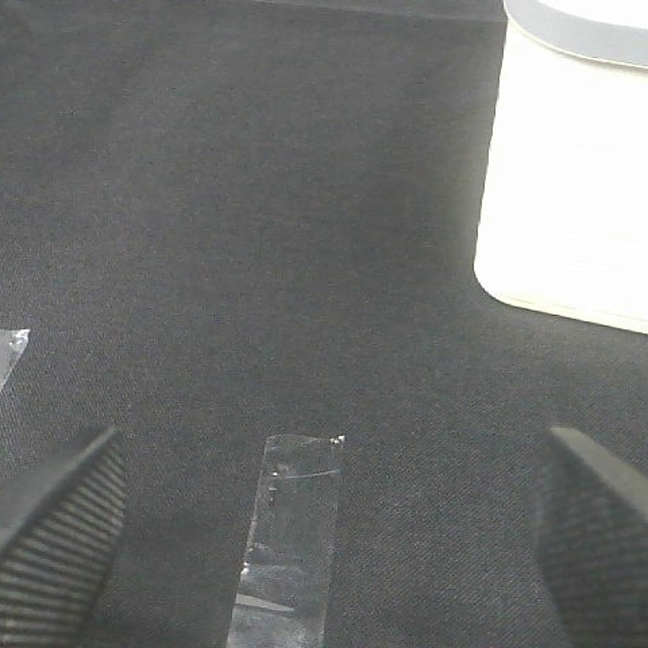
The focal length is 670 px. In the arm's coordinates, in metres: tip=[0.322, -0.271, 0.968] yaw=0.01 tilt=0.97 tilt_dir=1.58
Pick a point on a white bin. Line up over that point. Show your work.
White bin: at (625, 201)
Going straight down, the gripper lands: below the picture
Offset right in the picture ≈ 0.165 m
Offset up in the picture ≈ 0.204 m
Picture right, in the arm's axes = (cos(yaw), sin(yaw)) = (cos(0.01), sin(0.01)) = (1.000, 0.010)
Picture up, in the arm's axes = (-sin(yaw), cos(yaw)) = (-0.010, 1.000)
Move = offset right · picture right + offset up · picture up = 0.165 · (1.000, 0.010) + 0.204 · (-0.010, 1.000) = (0.163, 0.206) m
Target = tip + move = (0.322, -0.271) + (0.163, 0.206) = (0.485, -0.065) m
Distance to move = √(0.163² + 0.206²) = 0.263 m
Lined up before the move (within 0.02 m)? 0.263 ≥ 0.02, so no
